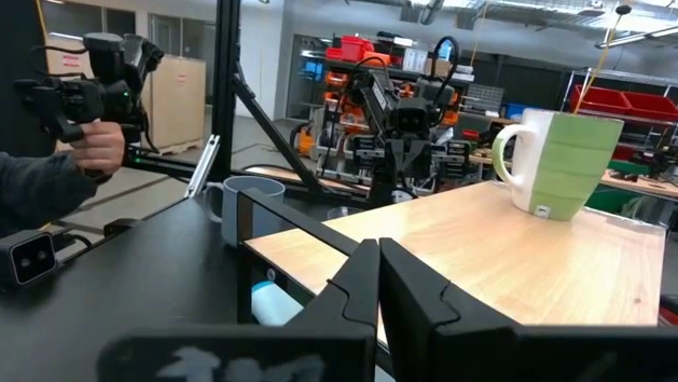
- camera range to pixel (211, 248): 0.5 m
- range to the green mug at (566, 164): 0.3 m
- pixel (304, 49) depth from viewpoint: 4.7 m
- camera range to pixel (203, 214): 0.6 m
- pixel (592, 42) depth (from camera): 3.7 m
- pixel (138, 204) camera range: 2.6 m
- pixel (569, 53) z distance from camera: 3.8 m
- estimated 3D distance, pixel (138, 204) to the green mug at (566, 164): 2.9 m
